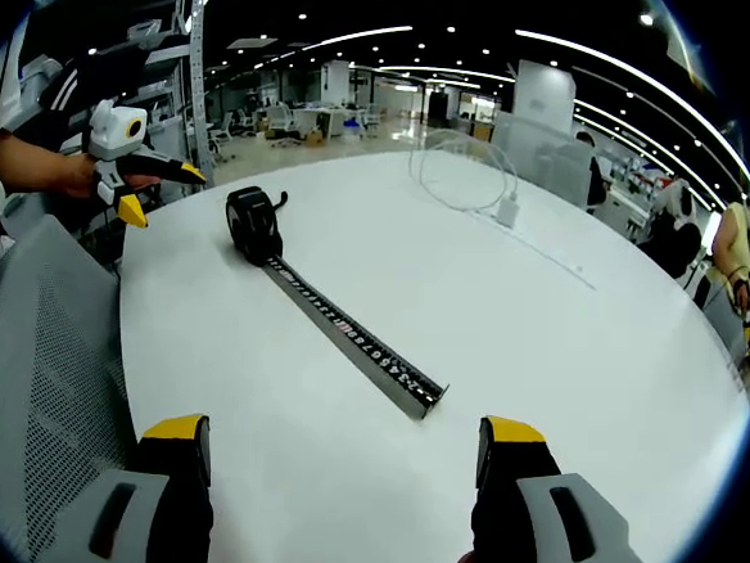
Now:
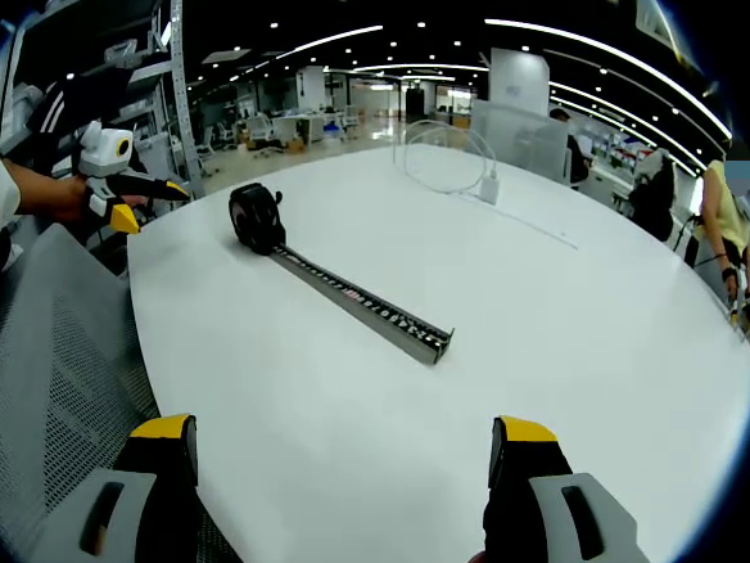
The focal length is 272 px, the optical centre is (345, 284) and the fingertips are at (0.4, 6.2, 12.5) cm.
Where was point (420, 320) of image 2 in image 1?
[414, 368]
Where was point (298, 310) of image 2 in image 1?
[286, 332]
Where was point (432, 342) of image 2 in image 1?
[423, 396]
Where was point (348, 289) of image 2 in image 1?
[341, 320]
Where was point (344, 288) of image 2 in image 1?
[337, 318]
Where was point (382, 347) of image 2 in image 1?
[369, 391]
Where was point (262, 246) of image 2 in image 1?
[255, 257]
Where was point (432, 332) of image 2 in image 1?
[424, 384]
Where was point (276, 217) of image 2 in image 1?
[274, 226]
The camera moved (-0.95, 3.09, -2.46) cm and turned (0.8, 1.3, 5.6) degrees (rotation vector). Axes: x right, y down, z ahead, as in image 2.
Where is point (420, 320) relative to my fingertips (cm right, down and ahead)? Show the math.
Match in image 1: (414, 368)
Lens distortion: small
With the camera's turn undone = (414, 368) rotated by (-0.8, -1.3, -5.6) degrees = (416, 365)
Shift in y = 365 − 320 = 45 px
Pixels from centre = 365 − 284 = 81 px
Depth = (focal length × move down − pixels from centre × move ahead) ÷ shift = (272 × 3.09 − 81 × (-2.46)) ÷ 45 = (840.48 − (-199.26)) ÷ 45 = 1039.74 ÷ 45 = 23.1 cm
Right of the camera ≈ 6.6 cm
Down from the camera ≈ 3.2 cm
From the fingertips = (right, down, depth) − fingertips = (6.6, 3.2, 23.1) − (0.4, 6.2, 12.5) = (6.2, -3.0, 10.6) cm
If I closed now, would that point be between the fingertips? no
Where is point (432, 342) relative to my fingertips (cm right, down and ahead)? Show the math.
Match in image 1: (423, 396)
Lens distortion: too large to triangulate
Depth by eye ≈ 20.5 cm
Right of the camera ≈ 6.9 cm
Down from the camera ≈ 4.6 cm
From the fingertips = (right, down, depth) − fingertips = (6.9, 4.6, 20.5) − (0.4, 6.2, 12.5) = (6.5, -1.6, 8.0) cm
If I closed now, would that point be between the fingertips? no
